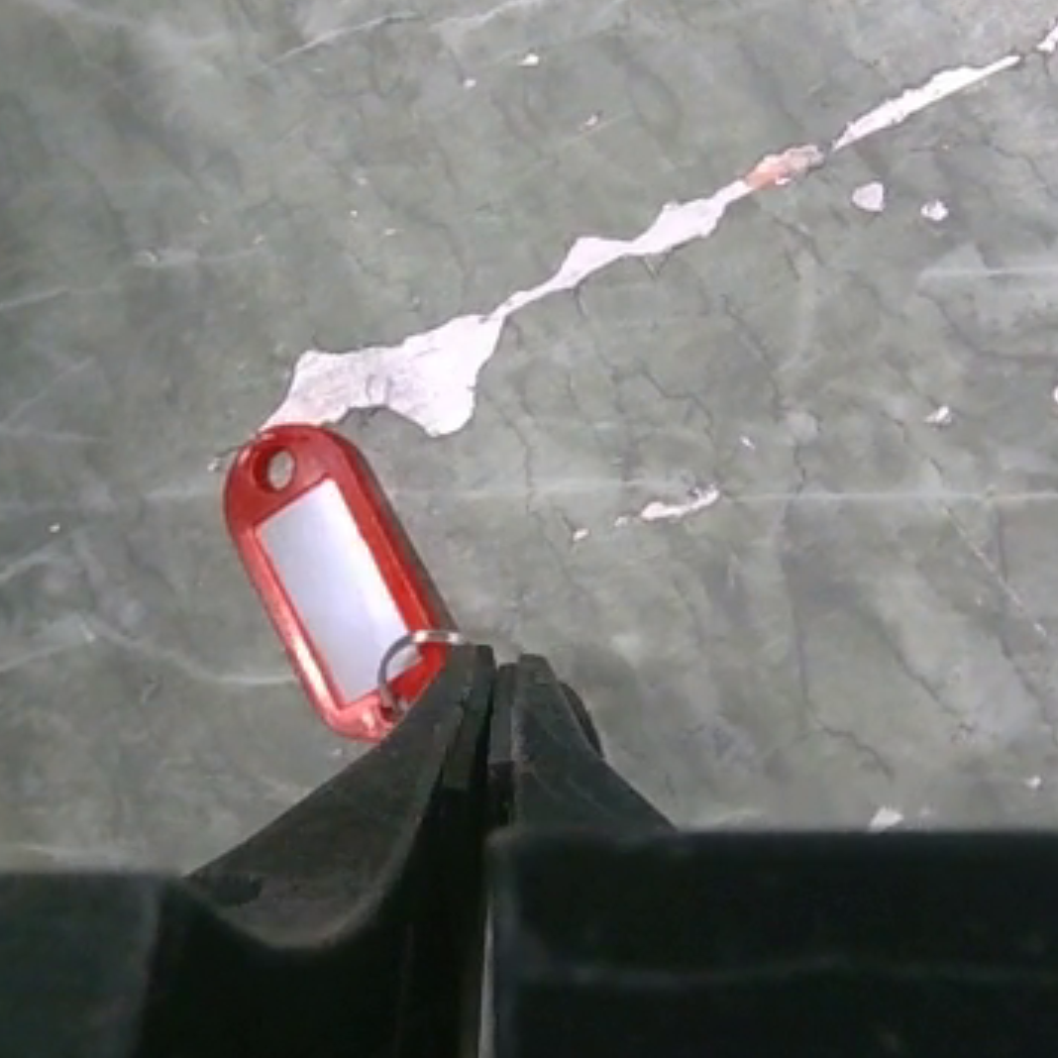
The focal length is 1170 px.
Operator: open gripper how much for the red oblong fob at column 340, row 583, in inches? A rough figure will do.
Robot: 1 in
